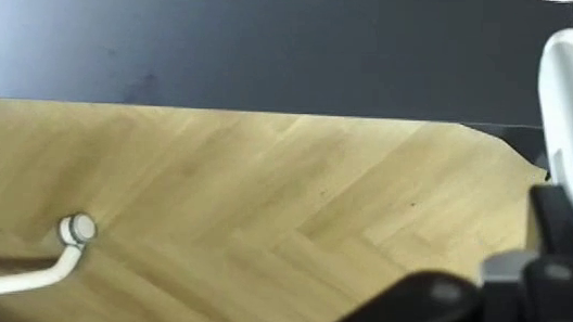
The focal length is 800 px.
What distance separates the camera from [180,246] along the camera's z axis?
186.0 centimetres

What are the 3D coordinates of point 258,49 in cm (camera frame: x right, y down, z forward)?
(-2.0, -9.0, 65.8)

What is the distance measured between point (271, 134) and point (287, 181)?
121 millimetres

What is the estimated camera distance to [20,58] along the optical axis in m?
0.702

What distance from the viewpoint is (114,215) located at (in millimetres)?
1827

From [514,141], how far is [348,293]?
0.580 metres

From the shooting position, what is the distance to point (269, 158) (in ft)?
5.470

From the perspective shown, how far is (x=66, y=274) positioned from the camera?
5.881 ft

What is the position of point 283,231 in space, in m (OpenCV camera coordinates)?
(-0.002, 0.155, 1.788)

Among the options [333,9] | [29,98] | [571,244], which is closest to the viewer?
[571,244]

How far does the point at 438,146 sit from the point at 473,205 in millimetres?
171

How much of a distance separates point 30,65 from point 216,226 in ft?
3.692

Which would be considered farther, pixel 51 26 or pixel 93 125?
pixel 93 125

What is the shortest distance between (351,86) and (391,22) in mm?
68

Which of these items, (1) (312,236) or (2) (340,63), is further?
(1) (312,236)

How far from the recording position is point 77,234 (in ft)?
6.018

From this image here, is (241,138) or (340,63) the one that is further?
(241,138)

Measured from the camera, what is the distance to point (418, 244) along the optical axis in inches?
69.05

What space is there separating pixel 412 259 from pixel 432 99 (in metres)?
1.170

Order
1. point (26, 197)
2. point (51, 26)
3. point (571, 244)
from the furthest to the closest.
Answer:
1. point (26, 197)
2. point (51, 26)
3. point (571, 244)

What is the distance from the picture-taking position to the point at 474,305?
0.381ft

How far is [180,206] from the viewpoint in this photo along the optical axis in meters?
1.786

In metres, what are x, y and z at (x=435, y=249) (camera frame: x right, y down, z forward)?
(0.332, 0.200, 1.756)
